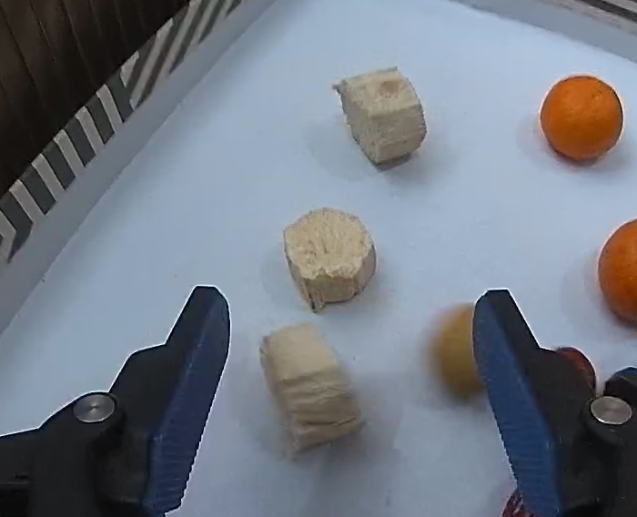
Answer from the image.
Seen from the camera, the spot at pixel 262,153 lies at a depth of 7.8 inches.
When the spot at pixel 63,84 and the spot at pixel 612,253 are compared by distance to the camera, the closer is the spot at pixel 612,253.
The nearer to the camera, of the spot at pixel 562,199 and the spot at pixel 425,369, is the spot at pixel 425,369.
The camera depth at the spot at pixel 485,405 is 6.0 inches.
The camera depth at the spot at pixel 318,396 is 5.1 inches.
In the real scene, the spot at pixel 63,84 and the spot at pixel 612,253 are separated by 13.0 inches, point to point.
